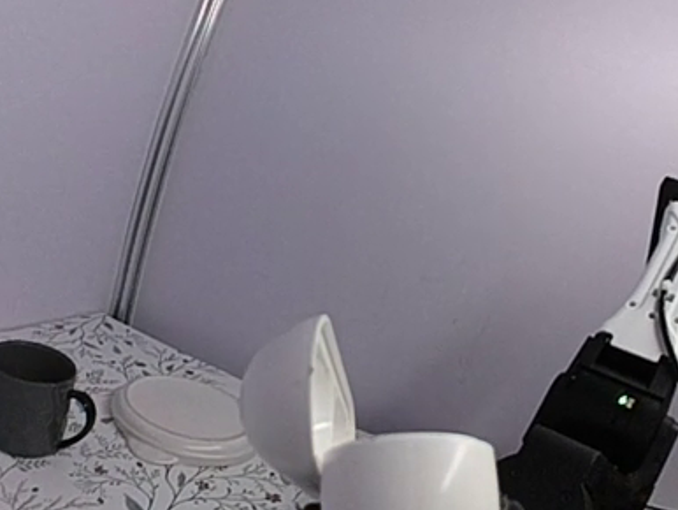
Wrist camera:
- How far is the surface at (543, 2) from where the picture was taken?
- around 78.1 cm
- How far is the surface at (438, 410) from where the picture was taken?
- around 85.7 cm
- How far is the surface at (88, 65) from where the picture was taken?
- around 75.7 cm
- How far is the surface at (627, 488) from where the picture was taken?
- around 29.9 cm
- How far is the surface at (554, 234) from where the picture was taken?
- around 79.7 cm
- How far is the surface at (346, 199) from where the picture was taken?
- around 88.4 cm
